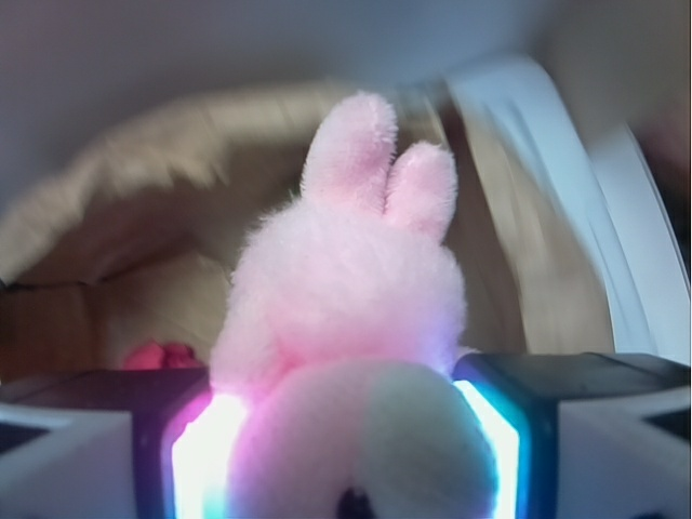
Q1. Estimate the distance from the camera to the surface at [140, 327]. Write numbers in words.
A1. Twenty-four centimetres.

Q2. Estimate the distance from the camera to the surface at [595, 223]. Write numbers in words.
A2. Twenty-one centimetres.

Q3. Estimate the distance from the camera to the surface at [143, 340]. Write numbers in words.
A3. Twenty-three centimetres.

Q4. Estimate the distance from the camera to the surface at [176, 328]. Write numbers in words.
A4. Twenty-three centimetres.

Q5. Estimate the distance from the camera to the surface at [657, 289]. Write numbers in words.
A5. Twenty centimetres.

